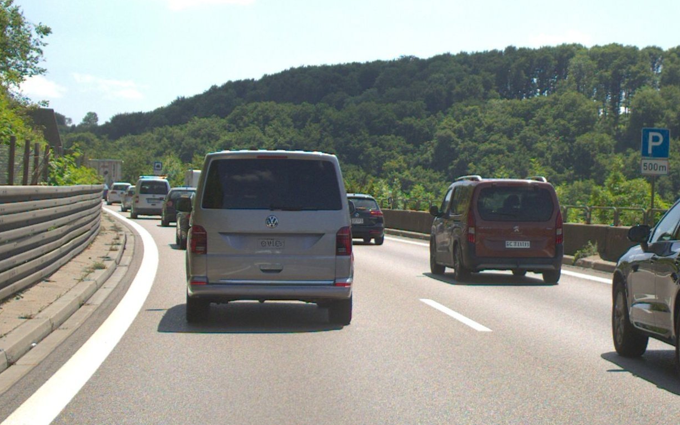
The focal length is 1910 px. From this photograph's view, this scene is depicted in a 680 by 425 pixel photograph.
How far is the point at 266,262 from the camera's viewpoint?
66.0 ft

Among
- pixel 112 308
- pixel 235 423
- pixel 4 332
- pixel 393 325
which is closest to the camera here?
pixel 235 423

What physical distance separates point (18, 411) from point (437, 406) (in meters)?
2.95

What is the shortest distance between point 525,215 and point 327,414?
1899 centimetres

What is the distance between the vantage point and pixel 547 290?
29.9 m

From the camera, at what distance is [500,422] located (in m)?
12.7

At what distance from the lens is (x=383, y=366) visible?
16681 mm

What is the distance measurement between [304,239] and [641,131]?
1911 centimetres

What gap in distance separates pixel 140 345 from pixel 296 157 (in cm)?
310

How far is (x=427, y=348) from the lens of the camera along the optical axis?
18.5 metres

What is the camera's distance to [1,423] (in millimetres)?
12227

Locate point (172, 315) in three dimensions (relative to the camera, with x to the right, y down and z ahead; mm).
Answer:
(-1990, 1209, 22658)

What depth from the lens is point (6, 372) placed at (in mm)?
15267

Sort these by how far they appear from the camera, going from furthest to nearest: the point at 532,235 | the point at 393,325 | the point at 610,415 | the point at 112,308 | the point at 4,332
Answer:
the point at 532,235 → the point at 112,308 → the point at 393,325 → the point at 4,332 → the point at 610,415

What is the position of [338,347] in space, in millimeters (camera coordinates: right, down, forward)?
(-12, 1304, 18557)

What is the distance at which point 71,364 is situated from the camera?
16.3m

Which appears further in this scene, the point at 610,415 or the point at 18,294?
the point at 18,294

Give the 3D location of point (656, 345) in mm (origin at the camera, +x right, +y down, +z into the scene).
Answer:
(2844, 1187, 17070)

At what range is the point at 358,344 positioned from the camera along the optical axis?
1880 cm

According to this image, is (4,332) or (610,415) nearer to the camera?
(610,415)

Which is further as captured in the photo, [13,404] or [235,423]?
[13,404]

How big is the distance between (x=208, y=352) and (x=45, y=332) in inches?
69.8

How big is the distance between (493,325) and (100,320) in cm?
445
